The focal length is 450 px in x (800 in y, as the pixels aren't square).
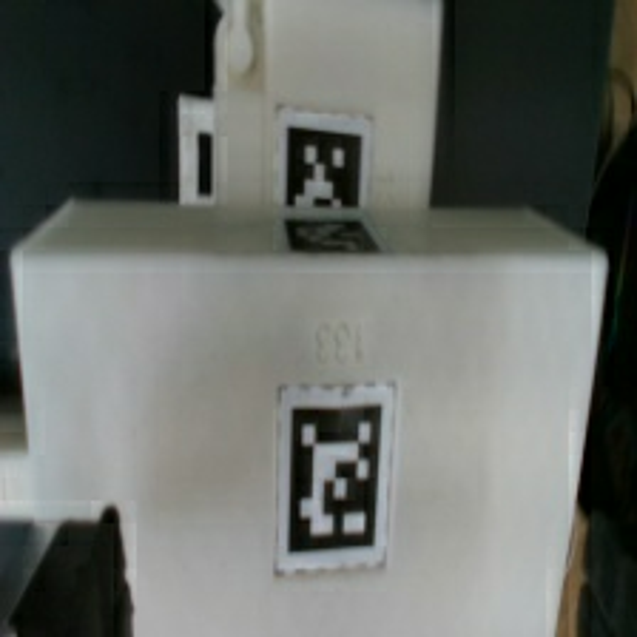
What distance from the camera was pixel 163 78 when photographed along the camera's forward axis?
0.227 metres

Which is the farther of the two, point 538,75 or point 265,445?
point 538,75

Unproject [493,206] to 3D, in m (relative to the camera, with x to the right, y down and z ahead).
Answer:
(0.102, -0.036, 0.270)

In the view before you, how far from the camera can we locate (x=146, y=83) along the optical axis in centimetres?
22.5

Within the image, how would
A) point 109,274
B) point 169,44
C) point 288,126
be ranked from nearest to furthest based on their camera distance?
point 109,274, point 288,126, point 169,44

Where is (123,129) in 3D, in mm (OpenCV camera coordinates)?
(-100, -52, 226)

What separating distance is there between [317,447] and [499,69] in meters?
0.214

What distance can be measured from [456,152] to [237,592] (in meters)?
0.209

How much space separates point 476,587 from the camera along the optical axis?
107mm

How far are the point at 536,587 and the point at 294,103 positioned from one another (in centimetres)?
8.9

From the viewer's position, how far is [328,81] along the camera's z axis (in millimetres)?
113

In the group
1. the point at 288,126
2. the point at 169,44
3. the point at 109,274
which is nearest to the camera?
the point at 109,274

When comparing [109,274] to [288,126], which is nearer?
[109,274]

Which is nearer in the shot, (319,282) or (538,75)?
(319,282)

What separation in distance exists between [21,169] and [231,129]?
0.550 ft

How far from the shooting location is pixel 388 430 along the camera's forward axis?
96 millimetres

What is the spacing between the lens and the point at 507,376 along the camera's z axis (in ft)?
0.323

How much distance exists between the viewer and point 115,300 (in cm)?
8.2

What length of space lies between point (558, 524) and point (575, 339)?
2.6 centimetres

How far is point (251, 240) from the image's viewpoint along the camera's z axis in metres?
0.093

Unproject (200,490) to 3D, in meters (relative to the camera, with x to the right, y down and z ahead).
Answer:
(-0.025, 0.020, 0.091)

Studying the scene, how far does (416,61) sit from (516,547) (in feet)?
0.234

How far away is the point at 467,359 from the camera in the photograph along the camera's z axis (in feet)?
0.316
